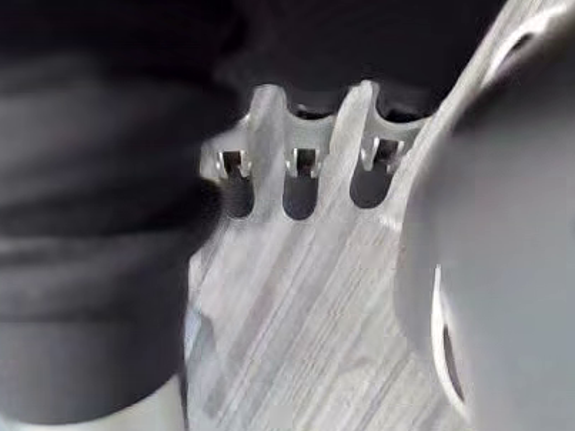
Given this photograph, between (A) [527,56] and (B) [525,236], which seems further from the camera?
(A) [527,56]

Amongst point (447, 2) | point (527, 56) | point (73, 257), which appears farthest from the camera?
point (527, 56)

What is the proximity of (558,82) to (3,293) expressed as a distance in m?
0.099

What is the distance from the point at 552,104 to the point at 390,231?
53.4cm

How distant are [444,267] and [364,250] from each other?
0.508 m

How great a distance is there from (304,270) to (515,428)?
56.1cm

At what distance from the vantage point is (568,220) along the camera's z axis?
8.4 centimetres

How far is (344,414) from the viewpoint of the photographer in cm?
62.1

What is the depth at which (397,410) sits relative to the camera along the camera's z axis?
1.947 feet

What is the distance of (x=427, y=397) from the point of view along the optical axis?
1.902 feet

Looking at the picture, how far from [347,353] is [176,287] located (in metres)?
0.608

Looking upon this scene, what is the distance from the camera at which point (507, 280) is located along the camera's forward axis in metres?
0.099

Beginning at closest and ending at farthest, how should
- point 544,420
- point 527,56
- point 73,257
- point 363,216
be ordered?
point 73,257, point 544,420, point 527,56, point 363,216

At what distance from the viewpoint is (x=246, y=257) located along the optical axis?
0.702 meters

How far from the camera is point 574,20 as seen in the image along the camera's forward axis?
0.113 metres

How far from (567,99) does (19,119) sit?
0.293 ft

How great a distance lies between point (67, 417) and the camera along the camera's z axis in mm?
57

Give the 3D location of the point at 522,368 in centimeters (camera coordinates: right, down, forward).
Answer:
(5.4, 3.5, 9.6)

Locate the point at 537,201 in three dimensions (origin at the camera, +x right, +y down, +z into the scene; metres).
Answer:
(0.053, -0.003, 0.093)

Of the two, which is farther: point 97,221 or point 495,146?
point 495,146

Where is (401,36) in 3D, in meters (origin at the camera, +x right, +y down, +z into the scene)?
(0.018, -0.029, 0.073)

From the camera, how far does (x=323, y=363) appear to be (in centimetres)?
63.9

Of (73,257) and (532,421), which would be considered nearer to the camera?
(73,257)
